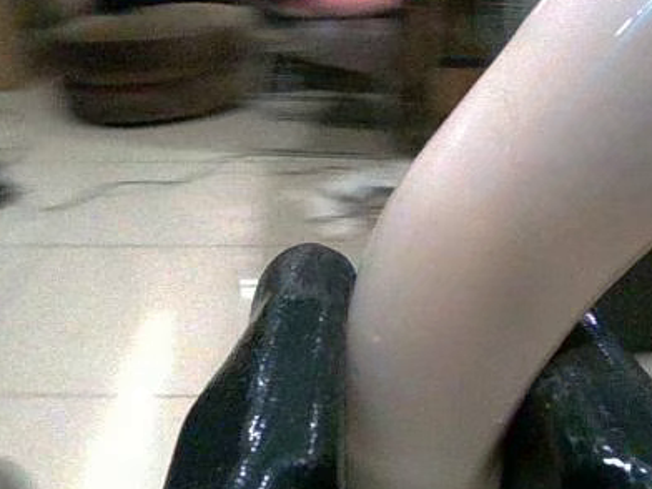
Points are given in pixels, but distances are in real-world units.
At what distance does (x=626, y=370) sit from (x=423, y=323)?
0.021m

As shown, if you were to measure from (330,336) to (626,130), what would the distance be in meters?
0.034

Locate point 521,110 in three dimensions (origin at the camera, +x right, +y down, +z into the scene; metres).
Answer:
(0.018, -0.012, 0.060)

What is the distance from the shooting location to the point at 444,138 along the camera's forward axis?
6.7 centimetres

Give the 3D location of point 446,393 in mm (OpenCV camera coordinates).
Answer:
(12, 15, 67)

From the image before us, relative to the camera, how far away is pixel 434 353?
0.065m

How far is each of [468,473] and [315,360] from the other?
2.2 cm

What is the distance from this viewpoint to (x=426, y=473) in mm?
71

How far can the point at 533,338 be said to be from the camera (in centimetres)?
6.3

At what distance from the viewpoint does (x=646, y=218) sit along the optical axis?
0.197 feet

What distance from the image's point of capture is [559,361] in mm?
65

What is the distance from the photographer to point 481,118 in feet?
0.205

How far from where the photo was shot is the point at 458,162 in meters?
0.063

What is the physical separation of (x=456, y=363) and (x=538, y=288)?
11 millimetres

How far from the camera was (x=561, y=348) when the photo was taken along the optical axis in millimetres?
66

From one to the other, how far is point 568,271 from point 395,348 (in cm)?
1.8

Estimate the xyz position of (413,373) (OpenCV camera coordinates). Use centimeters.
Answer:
(0.9, 1.3, 6.7)
